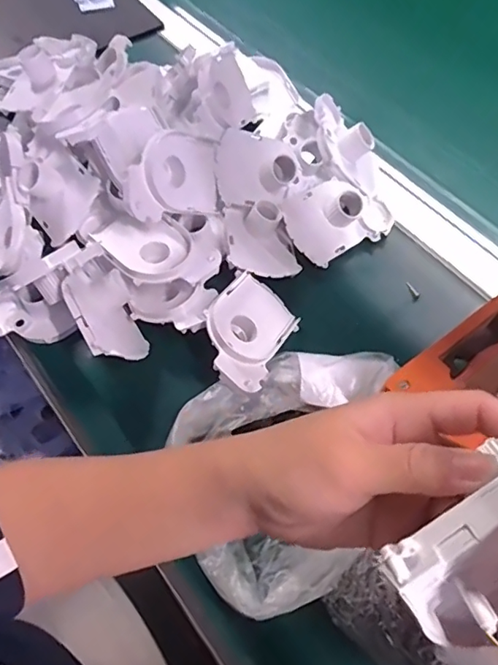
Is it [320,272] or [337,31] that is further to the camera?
[337,31]

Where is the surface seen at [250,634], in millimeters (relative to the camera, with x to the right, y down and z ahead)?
(1, 195, 334)

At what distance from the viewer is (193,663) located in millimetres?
440

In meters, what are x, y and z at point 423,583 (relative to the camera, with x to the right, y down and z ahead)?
(0.058, 0.083, 0.170)

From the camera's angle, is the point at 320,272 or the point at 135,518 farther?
the point at 320,272

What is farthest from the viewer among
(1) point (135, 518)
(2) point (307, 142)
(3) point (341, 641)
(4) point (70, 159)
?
(2) point (307, 142)

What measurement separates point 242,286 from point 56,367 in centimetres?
17.6

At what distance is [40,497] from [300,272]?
11.14 inches

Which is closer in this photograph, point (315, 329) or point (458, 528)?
point (458, 528)

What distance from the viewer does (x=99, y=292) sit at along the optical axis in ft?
1.32

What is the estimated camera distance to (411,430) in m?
0.21

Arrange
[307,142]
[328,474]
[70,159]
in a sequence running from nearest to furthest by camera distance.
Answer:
[328,474] < [70,159] < [307,142]

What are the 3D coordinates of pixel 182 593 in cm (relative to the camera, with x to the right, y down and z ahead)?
(-4.3, 17.0, 33.8)

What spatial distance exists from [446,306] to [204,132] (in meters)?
0.26

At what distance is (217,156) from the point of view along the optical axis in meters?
0.45

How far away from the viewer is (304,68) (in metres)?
1.57

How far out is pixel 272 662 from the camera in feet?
1.08

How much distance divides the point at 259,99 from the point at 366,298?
25.1 centimetres

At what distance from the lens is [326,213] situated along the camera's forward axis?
1.536ft

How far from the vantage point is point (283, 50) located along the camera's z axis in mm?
1584

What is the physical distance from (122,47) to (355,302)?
0.35m

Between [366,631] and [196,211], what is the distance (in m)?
0.33

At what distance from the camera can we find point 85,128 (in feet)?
1.38
